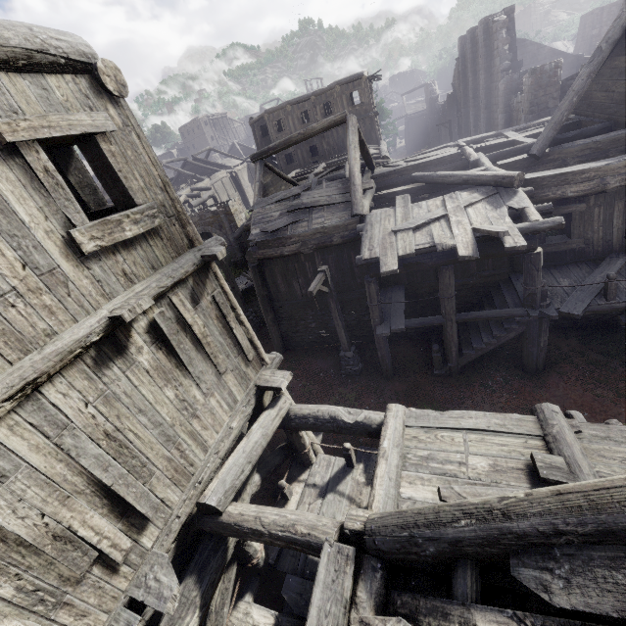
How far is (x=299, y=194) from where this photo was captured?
42.8ft

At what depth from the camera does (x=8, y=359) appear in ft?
9.88

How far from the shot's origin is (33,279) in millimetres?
3238

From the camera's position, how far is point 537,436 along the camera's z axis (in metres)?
4.49

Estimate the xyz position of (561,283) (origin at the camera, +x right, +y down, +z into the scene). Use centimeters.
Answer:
(780, -92, 984)

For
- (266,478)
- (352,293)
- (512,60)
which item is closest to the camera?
(266,478)

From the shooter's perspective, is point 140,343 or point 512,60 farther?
point 512,60

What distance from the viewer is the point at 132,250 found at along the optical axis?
14.0 feet

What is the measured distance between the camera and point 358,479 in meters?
7.47

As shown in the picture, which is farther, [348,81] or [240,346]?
[348,81]

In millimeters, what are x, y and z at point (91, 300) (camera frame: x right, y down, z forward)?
(-2633, -152, 3721)

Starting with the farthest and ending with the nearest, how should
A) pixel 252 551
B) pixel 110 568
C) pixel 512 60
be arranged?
pixel 512 60 → pixel 252 551 → pixel 110 568

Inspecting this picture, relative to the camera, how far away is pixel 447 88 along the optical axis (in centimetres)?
6960

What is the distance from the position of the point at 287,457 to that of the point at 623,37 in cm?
1704

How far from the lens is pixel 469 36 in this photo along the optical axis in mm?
25956

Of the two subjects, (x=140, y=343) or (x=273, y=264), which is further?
(x=273, y=264)

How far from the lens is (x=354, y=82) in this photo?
2543 cm

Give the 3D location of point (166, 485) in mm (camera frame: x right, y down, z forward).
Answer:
(-2038, 2389, 4344)

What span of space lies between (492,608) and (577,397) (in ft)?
31.5

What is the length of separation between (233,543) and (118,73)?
6874 millimetres

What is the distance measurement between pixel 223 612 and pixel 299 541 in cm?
259

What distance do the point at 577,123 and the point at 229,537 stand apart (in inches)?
753

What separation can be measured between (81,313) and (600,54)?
16121 millimetres
